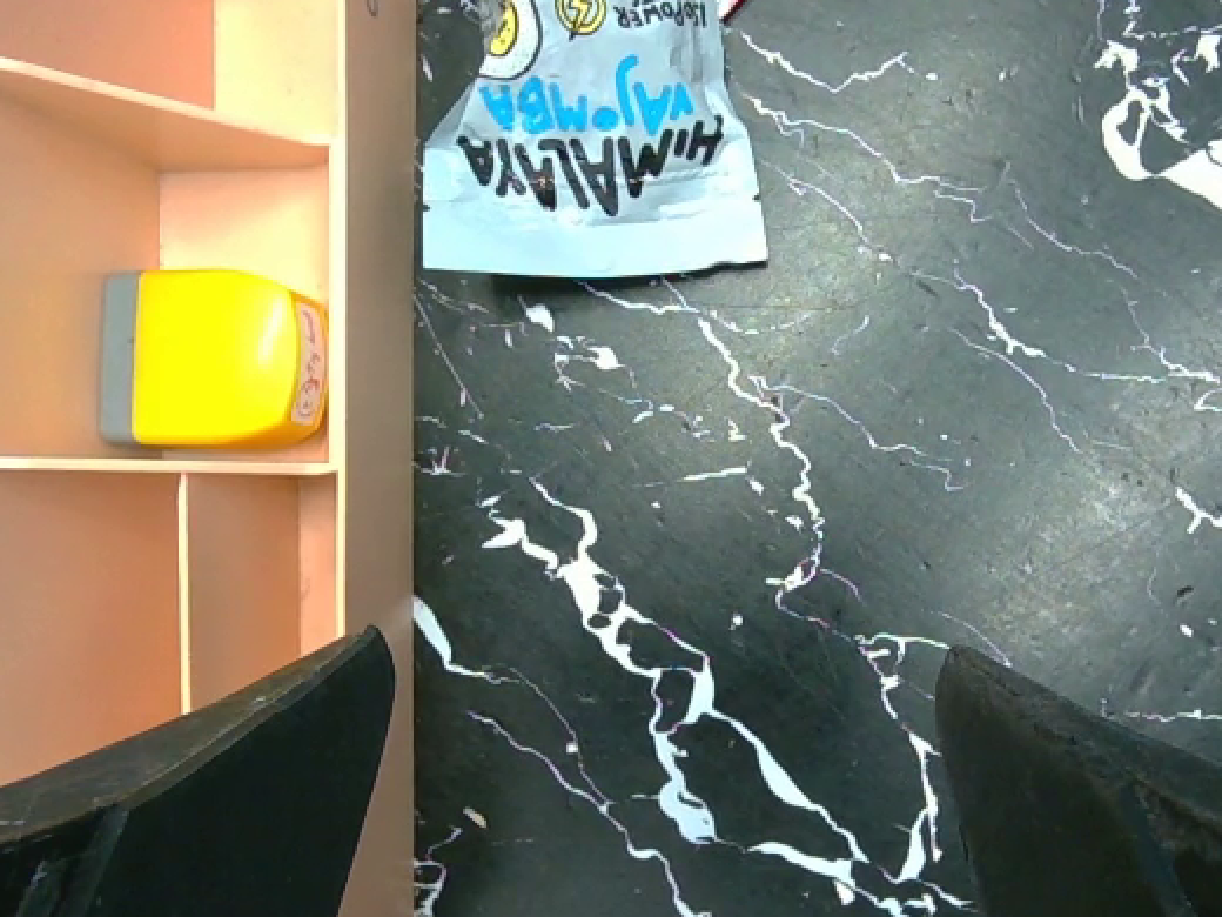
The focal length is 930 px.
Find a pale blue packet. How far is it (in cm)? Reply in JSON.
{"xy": [595, 156], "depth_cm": 23.8}
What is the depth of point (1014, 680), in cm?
12.3
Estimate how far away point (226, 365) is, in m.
0.219
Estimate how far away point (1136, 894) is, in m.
0.084
